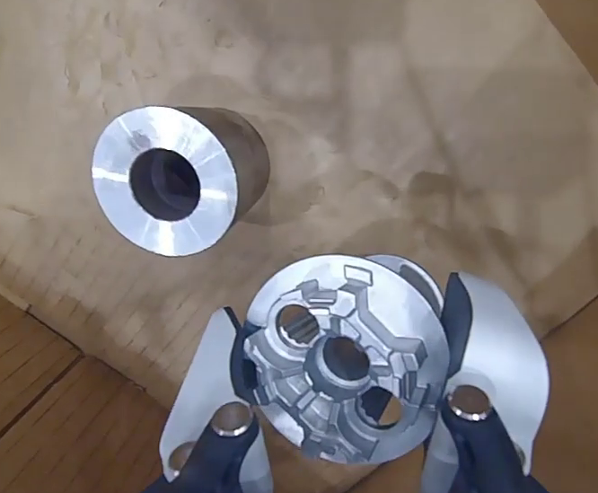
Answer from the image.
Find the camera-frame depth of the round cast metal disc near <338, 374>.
10.2 centimeters, roughly.
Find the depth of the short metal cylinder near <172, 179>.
13.5 centimeters, roughly.
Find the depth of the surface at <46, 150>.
17.2 centimeters, roughly.
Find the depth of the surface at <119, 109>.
16.4 centimeters, roughly.
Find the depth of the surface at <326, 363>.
10.5 centimeters, roughly.
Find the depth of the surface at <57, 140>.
17.0 centimeters, roughly.
